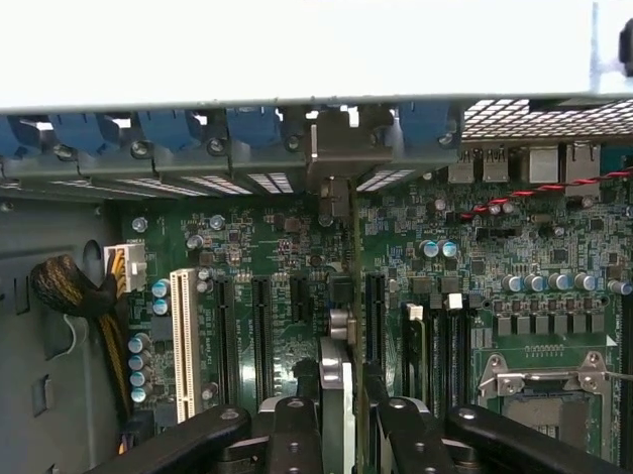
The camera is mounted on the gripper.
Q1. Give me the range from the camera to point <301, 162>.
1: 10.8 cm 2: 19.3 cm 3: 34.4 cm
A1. 1

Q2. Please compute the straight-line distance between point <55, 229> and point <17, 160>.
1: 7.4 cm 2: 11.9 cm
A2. 1

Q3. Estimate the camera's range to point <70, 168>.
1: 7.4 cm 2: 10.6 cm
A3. 2

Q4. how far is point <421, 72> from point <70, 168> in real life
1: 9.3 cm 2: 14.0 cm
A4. 1

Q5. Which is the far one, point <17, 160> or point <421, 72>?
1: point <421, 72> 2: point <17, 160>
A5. 2

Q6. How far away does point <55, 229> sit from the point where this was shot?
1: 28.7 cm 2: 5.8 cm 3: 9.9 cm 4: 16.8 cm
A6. 4

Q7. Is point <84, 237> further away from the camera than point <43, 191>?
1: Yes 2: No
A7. 1

